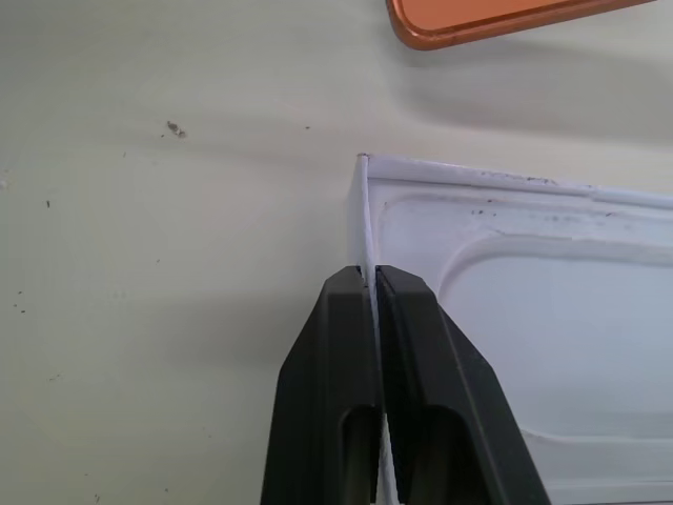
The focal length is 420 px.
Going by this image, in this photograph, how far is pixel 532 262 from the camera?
119 millimetres

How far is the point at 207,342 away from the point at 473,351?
2.65 inches

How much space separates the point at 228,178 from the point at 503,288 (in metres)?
0.088

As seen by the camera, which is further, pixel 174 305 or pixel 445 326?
pixel 174 305

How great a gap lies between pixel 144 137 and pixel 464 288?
0.360 feet

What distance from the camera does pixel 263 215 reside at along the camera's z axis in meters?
0.124

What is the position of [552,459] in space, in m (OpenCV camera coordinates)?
(0.052, 0.048, 0.095)

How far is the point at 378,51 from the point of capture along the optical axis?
0.175 meters

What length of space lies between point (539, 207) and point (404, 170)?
4.3 centimetres

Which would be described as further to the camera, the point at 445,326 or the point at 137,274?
the point at 137,274

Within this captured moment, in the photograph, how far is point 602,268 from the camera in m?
0.124

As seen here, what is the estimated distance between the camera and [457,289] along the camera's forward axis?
0.365 ft

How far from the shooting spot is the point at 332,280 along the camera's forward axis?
0.279ft

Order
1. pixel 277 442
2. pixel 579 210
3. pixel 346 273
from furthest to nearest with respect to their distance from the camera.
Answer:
pixel 579 210 > pixel 346 273 > pixel 277 442

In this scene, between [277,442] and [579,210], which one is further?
[579,210]

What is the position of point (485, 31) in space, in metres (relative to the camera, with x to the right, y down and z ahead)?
(0.052, -0.075, 0.140)

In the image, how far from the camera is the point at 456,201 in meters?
0.118

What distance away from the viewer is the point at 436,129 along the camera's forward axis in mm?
153

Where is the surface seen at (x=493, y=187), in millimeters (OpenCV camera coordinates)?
(47, -19, 120)

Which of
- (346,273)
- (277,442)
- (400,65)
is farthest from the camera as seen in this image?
(400,65)

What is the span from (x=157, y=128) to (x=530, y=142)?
0.447 feet

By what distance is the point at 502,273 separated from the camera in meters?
0.116

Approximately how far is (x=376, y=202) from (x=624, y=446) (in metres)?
0.087
